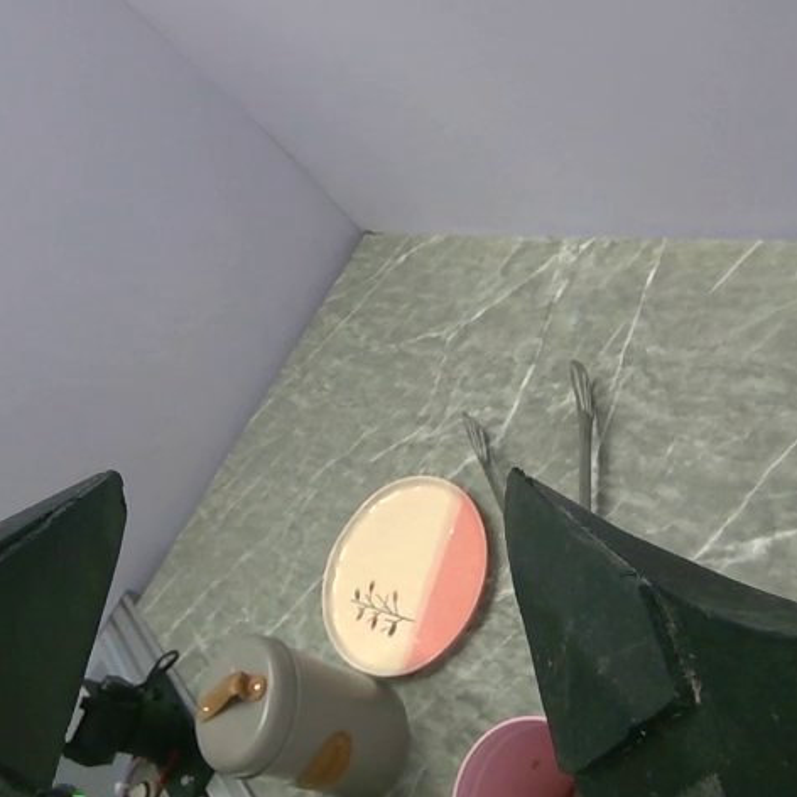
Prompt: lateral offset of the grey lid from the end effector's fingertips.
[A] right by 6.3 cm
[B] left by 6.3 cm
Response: B

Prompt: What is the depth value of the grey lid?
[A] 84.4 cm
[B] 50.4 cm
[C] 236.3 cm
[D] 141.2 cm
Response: B

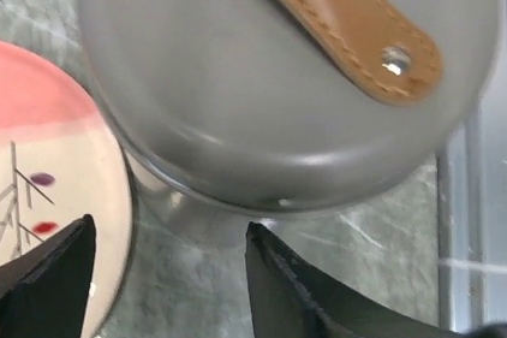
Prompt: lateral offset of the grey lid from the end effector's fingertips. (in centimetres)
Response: right by 1.2 cm

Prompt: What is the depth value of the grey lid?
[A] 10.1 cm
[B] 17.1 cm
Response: A

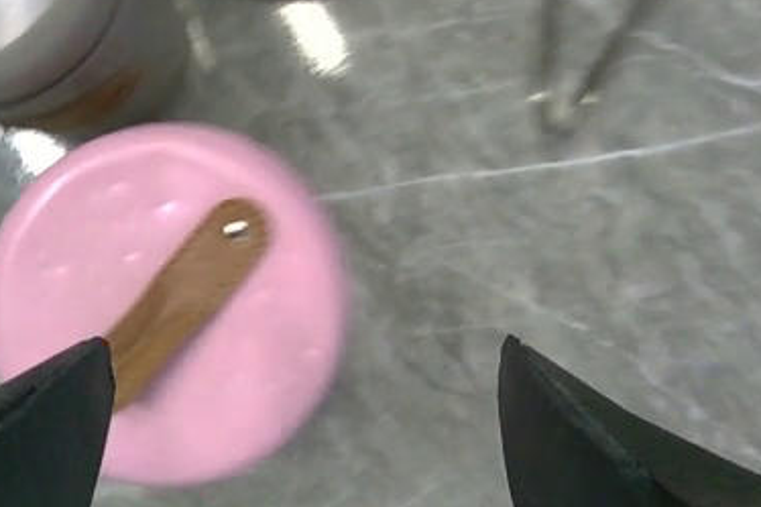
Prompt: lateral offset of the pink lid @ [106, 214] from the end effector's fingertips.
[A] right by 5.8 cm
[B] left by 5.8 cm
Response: B

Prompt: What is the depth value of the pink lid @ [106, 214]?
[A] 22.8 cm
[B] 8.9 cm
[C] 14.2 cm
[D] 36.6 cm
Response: A

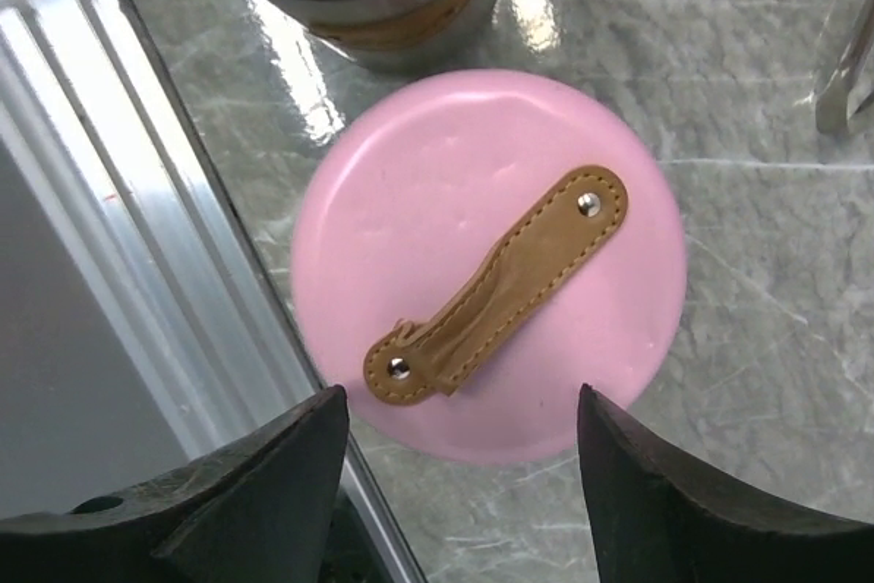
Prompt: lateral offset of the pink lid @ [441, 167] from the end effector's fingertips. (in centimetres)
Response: left by 0.4 cm

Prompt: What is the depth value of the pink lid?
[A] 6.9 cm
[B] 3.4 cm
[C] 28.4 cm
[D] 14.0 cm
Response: D

